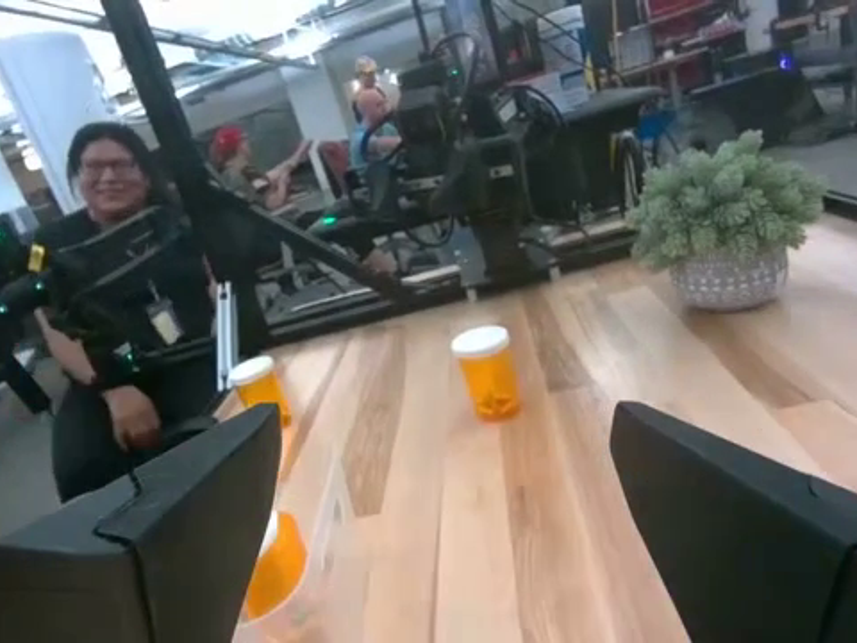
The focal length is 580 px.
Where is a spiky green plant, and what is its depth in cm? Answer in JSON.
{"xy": [731, 204], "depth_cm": 45.9}
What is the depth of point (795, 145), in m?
3.987
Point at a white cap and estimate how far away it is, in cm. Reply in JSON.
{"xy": [481, 342], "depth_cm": 45.2}
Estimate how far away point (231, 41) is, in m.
4.210
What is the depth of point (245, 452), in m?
0.087
